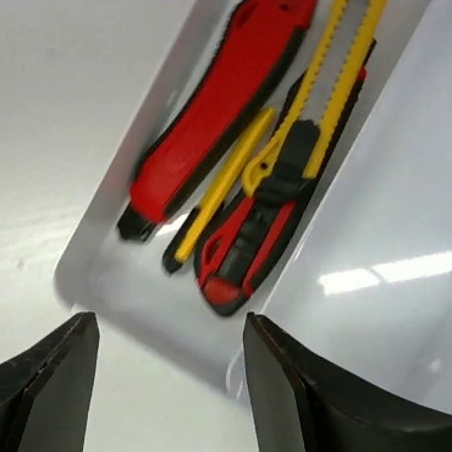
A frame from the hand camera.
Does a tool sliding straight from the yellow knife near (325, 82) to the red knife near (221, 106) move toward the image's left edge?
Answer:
yes
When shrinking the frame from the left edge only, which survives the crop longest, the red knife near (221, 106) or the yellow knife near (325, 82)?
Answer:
the yellow knife
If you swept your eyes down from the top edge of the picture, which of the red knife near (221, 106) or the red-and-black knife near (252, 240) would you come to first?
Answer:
the red knife
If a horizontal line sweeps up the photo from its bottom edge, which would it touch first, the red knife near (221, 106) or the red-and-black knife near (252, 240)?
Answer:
the red-and-black knife
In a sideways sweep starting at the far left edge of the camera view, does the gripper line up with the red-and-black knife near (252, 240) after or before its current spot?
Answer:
after
